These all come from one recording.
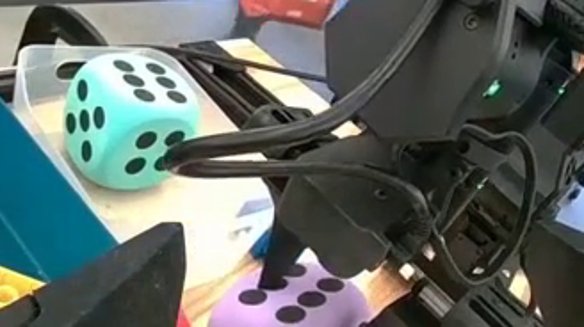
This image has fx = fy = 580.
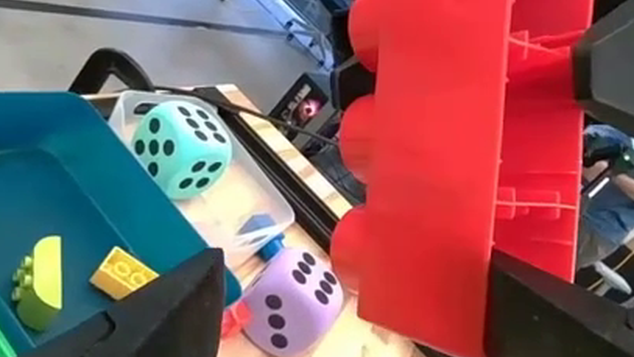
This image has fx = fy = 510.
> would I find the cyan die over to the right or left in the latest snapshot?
left
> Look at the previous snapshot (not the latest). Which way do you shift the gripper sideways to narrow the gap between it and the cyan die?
left
